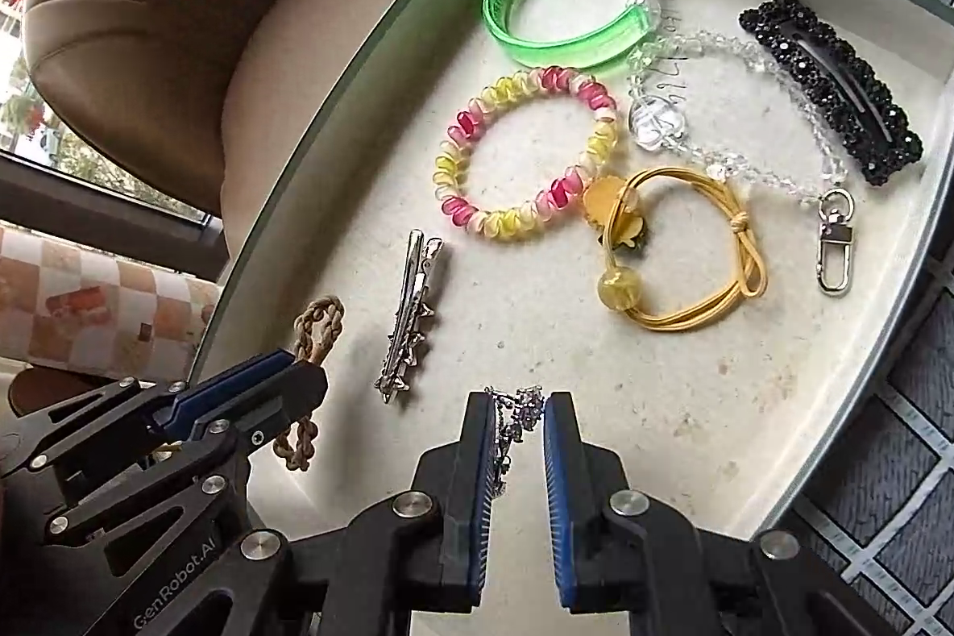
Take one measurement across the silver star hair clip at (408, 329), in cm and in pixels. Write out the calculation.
Real size ≈ 6.3 cm
Edges: (392, 401), (430, 237)
Size in the image = sqrt((430 - 392)^2 + (401 - 237)^2) = 168 px
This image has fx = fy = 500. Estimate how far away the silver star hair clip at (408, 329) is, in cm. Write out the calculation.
Depth = focal length * real size / size in the image = 500 * 6.3 / 168 = 18.8 cm
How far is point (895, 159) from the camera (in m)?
0.120
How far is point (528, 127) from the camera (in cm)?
18.0
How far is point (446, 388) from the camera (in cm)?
17.4
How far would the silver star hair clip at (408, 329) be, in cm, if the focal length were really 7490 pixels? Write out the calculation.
Depth = focal length * real size / size in the image = 7490 * 6.3 / 168 = 280.9 cm
